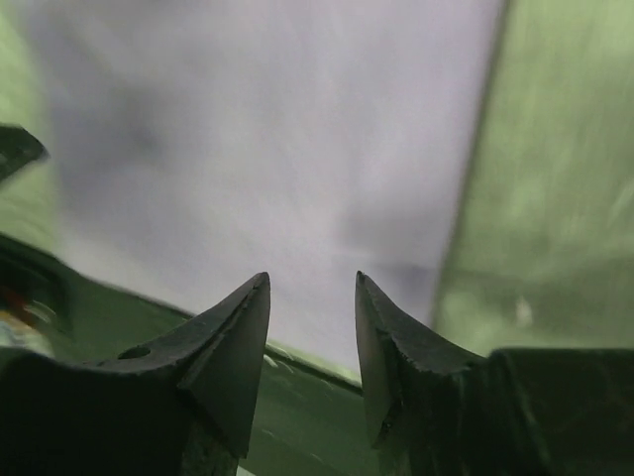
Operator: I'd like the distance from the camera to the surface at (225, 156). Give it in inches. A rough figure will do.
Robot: 8
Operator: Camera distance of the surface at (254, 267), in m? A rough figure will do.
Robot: 0.21
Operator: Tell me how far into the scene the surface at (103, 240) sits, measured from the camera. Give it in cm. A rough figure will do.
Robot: 27
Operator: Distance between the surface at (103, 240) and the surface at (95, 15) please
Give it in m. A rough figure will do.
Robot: 0.14
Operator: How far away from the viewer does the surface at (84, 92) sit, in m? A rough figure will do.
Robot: 0.22
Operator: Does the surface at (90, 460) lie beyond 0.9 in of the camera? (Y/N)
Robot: Y
